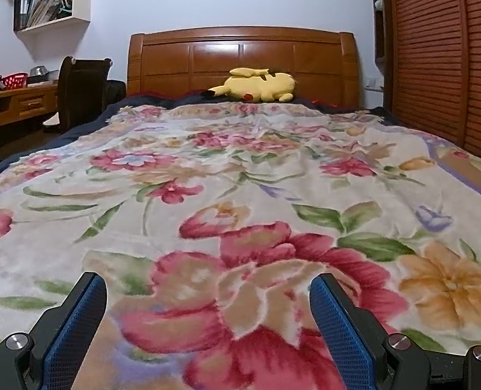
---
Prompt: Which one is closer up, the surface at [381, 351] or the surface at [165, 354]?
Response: surface at [381, 351]

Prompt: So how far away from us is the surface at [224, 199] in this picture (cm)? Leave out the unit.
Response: 40.2

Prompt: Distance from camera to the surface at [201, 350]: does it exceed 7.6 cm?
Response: Yes.

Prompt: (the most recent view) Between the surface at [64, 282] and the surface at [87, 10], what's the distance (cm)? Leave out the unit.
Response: 213.3

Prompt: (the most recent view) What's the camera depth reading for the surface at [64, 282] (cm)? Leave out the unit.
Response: 23.1

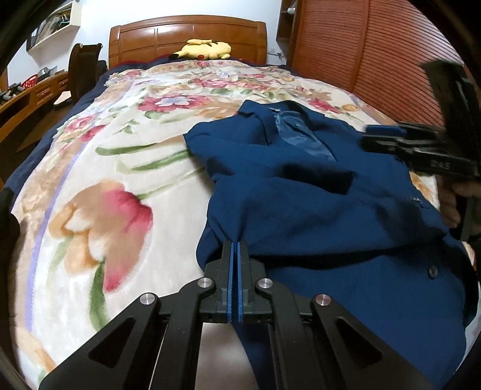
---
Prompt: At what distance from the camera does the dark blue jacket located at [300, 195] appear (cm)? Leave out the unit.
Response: 15.1

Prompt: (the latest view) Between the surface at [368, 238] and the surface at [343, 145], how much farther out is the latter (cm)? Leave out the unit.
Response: 19.3

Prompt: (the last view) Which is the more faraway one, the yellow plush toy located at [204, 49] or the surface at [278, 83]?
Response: yellow plush toy located at [204, 49]

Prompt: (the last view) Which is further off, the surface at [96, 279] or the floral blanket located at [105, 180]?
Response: floral blanket located at [105, 180]

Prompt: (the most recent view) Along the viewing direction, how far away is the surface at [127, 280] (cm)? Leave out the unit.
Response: 12.8

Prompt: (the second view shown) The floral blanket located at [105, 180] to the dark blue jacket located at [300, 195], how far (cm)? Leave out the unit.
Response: 23.9

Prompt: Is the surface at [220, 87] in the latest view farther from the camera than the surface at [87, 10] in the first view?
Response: No.

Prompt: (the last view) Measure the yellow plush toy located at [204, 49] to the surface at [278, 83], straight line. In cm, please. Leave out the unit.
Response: 79.6

